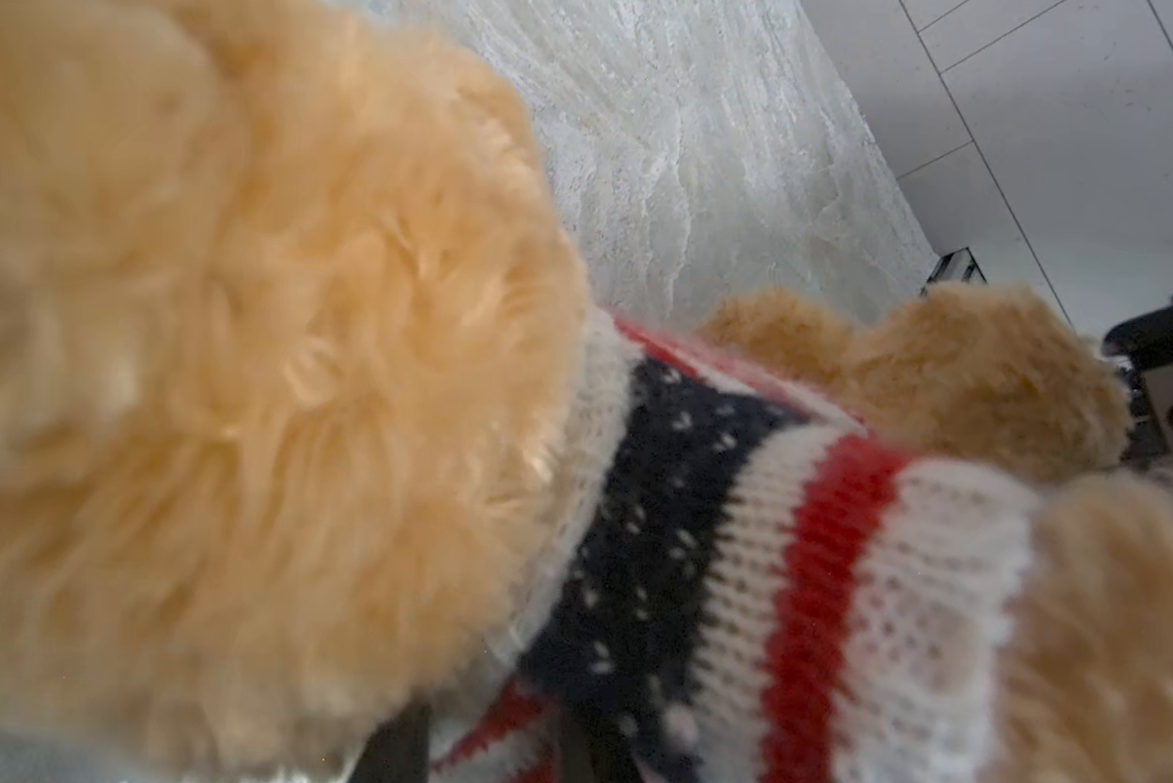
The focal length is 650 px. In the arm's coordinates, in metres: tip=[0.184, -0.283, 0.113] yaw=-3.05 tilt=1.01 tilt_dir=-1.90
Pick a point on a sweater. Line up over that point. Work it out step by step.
Sweater: at (779, 572)
Going straight down, the gripper lands at: (485, 719)
Error right in the picture ≈ 0.010 m
Error up in the picture ≈ 0.015 m
Picture right, in the arm's axes = (cos(yaw), sin(yaw)) = (cos(-3.05), sin(-3.05)) = (-0.996, -0.091)
Picture up, in the arm's axes = (-sin(yaw), cos(yaw)) = (0.091, -0.996)
Move = error right × picture right + error up × picture up = 0.010 × (-0.996, -0.091) + 0.015 × (0.091, -0.996) = (-0.009, -0.016) m
Goal = tip + move = (0.184, -0.283) + (-0.009, -0.016) = (0.175, -0.299) m
Length of the move = √((-0.009)² + (-0.016)²) = 0.018 m
Lined up to begin with (within 0.02 m)? 0.018 < 0.02, so yes
